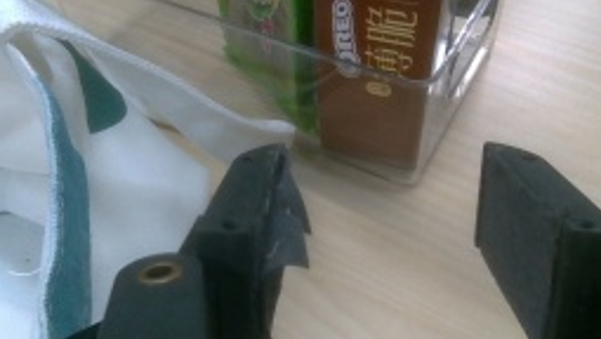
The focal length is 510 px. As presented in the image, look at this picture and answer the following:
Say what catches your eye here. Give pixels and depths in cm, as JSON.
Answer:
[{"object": "tray", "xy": [479, 8], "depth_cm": 25.3}]

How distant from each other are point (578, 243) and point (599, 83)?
304mm

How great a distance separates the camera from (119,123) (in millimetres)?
247

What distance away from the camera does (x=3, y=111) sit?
0.310 metres

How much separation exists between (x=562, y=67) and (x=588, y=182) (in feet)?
0.326

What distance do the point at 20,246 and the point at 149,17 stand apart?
0.141m

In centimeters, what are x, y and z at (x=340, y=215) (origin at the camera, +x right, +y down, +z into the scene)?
(2.2, 2.4, 27.1)

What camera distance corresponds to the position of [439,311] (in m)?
0.233

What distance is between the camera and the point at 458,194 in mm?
274

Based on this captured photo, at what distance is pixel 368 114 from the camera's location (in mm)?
250

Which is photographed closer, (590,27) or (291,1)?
(291,1)

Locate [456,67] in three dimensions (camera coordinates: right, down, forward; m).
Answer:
(0.079, -0.052, 0.254)

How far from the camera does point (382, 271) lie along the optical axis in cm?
24.8

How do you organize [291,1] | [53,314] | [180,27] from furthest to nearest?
1. [180,27]
2. [291,1]
3. [53,314]

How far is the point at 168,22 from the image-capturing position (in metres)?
0.294

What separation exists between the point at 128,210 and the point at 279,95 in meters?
0.099

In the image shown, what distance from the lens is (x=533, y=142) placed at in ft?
0.962

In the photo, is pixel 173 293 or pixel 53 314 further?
pixel 53 314
